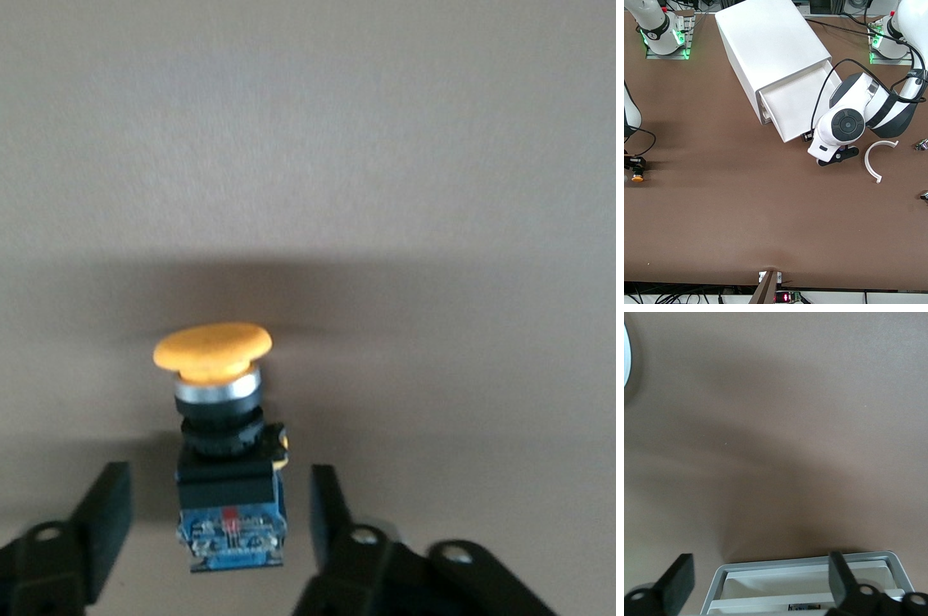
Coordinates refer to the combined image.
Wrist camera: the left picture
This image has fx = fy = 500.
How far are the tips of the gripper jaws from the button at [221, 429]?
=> 2.1 cm
